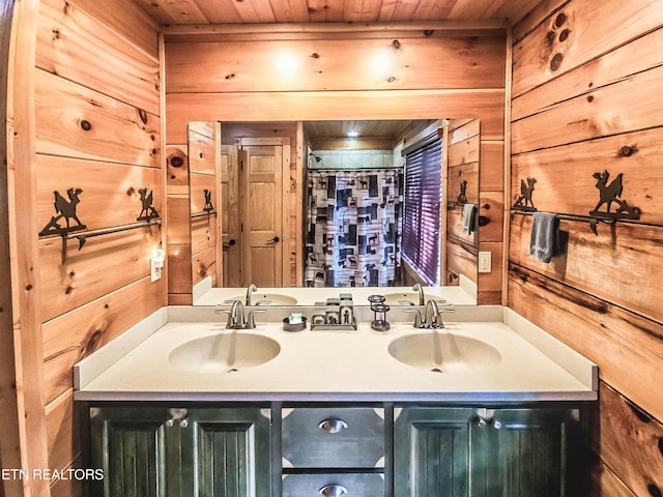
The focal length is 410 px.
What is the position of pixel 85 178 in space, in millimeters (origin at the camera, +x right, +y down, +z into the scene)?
(-786, -223, 1305)

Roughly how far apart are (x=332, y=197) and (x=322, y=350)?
726 millimetres

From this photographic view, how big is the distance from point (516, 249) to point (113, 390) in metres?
1.64

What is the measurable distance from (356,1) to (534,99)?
0.80m

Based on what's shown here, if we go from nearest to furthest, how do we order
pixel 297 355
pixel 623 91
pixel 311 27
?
pixel 623 91 → pixel 297 355 → pixel 311 27

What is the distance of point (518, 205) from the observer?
176 cm

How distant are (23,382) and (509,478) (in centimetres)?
144

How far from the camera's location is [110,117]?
144 centimetres

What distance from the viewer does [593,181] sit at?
1.25 meters

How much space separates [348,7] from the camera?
1.66 meters

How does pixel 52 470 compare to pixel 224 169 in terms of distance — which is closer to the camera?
pixel 52 470

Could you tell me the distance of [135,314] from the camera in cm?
163

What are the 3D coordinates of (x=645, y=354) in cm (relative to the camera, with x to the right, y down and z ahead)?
(80, 27, 104)

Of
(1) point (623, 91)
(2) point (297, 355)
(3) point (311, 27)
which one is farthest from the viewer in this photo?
(3) point (311, 27)

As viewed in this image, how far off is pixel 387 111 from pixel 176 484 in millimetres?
1653

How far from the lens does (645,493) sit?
1.05 meters

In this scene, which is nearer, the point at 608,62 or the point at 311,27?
the point at 608,62

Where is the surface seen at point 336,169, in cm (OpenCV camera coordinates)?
(2, -37, 189)

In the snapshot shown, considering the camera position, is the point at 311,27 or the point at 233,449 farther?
the point at 311,27

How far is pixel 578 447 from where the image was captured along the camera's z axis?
1.28m

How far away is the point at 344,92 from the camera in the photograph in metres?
1.84

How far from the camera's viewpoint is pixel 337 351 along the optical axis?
1548 mm

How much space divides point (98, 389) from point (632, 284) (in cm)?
159
